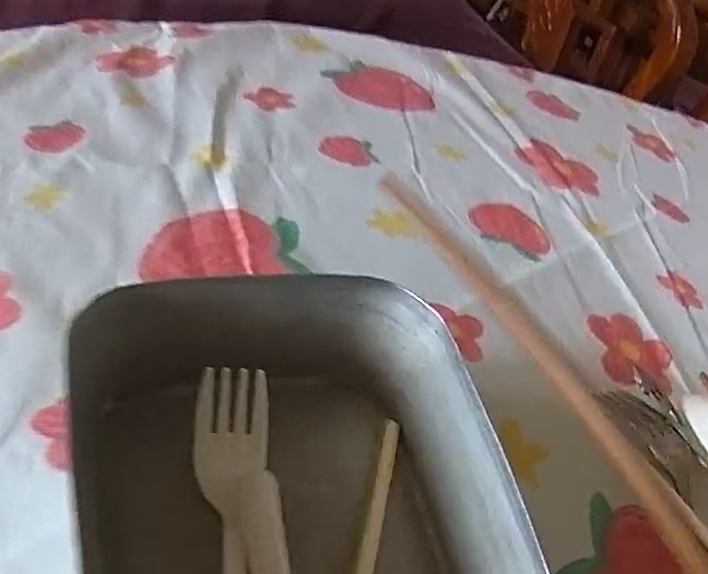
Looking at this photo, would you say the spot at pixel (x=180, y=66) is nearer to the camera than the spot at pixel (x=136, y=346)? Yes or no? No.
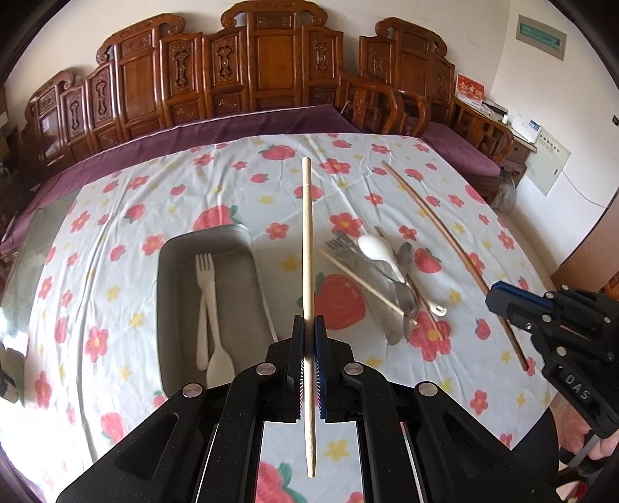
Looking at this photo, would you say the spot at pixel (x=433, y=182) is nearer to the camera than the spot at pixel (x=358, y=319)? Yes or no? No.
